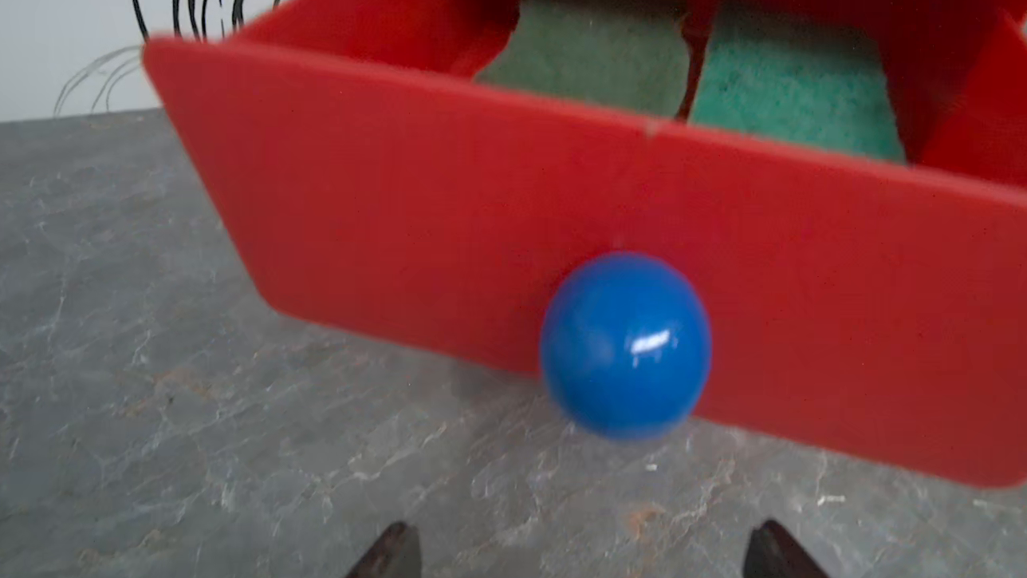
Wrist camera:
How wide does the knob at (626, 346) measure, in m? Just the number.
0.030
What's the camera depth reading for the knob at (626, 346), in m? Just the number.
0.086
